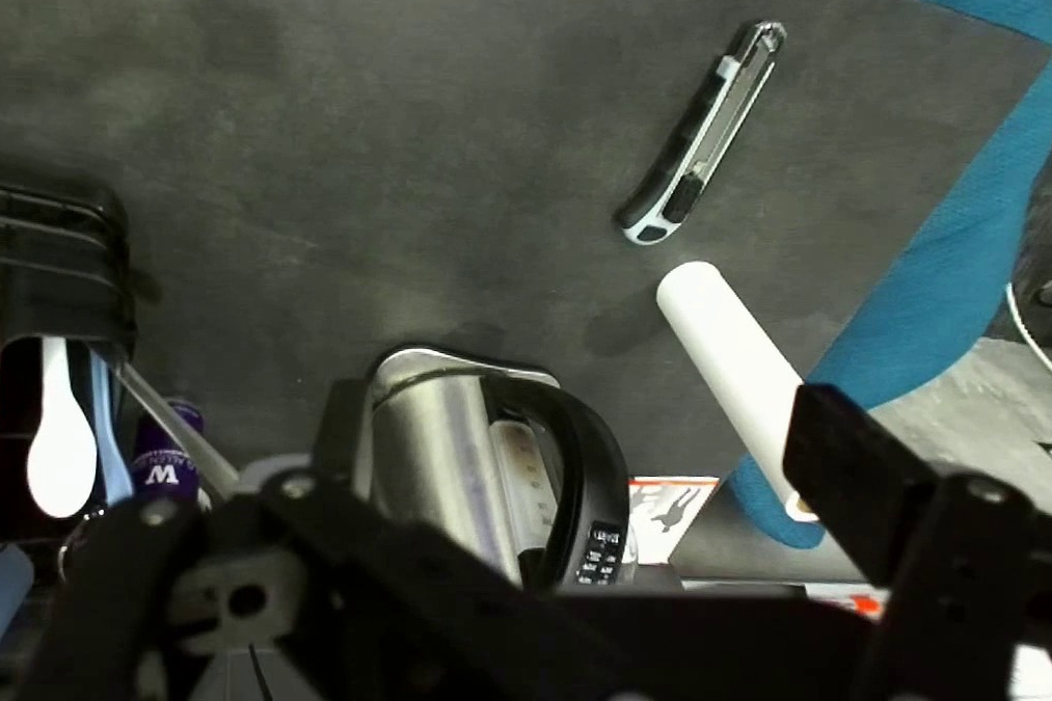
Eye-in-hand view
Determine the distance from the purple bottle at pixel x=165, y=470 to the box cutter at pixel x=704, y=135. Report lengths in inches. about 17.3 inches
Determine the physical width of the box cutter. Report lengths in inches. about 1.5 inches
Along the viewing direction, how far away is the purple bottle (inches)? about 21.6 inches
